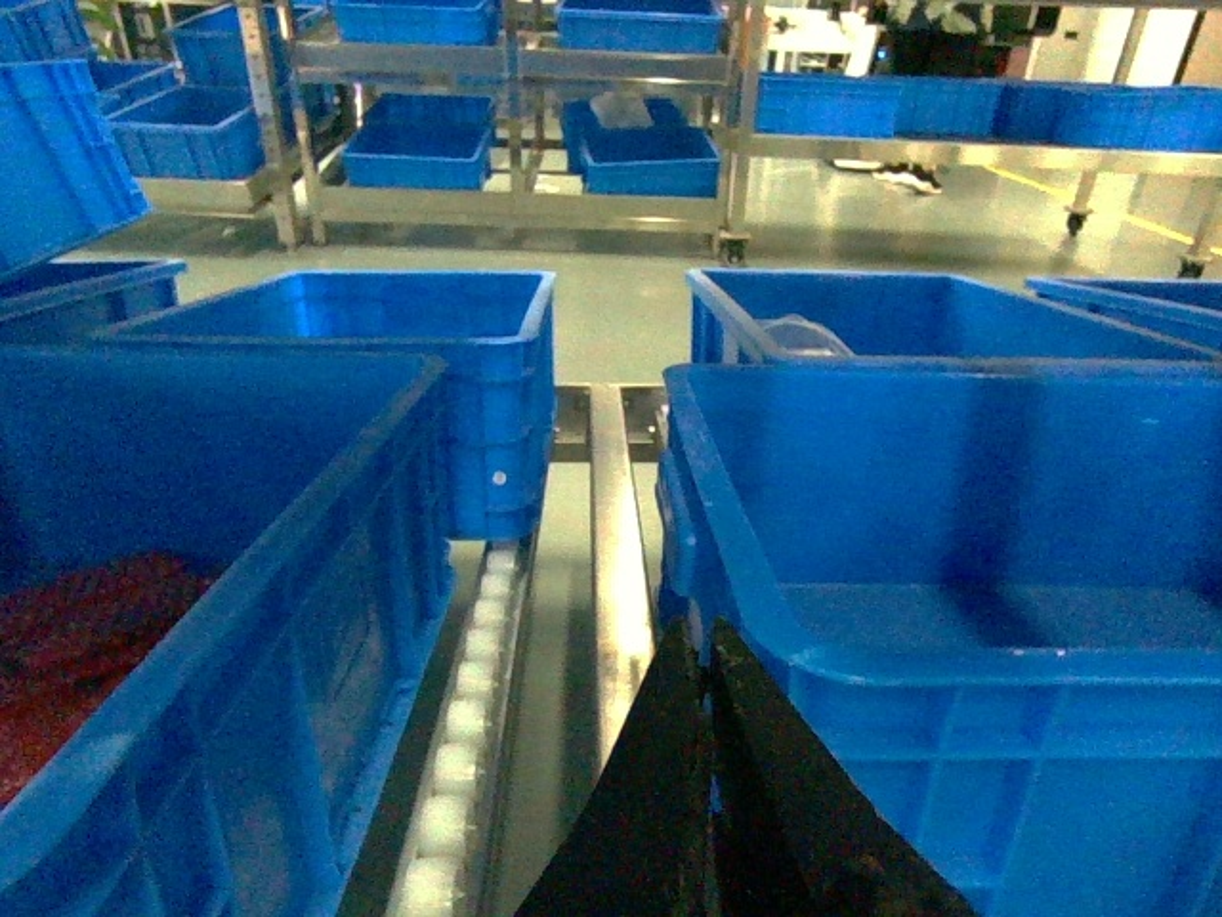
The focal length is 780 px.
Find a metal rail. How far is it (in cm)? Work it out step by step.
Position in the image: (615, 554)
Edge pixels: (595, 579), (644, 578)
Size in pixels = √((644 − 595)² + (579 − 578)²) = 49 px
Physical size ≈ 3.7 cm
Depth = focal length × physical size ÷ size in pixels = 780 × 3.7 ÷ 49 = 58.9 cm
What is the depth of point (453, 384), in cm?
55.2
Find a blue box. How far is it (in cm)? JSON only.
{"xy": [212, 633], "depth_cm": 20.7}
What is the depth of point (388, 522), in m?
0.391
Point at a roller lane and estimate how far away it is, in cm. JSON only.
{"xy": [468, 747], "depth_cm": 40.7}
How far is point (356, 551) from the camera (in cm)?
33.4
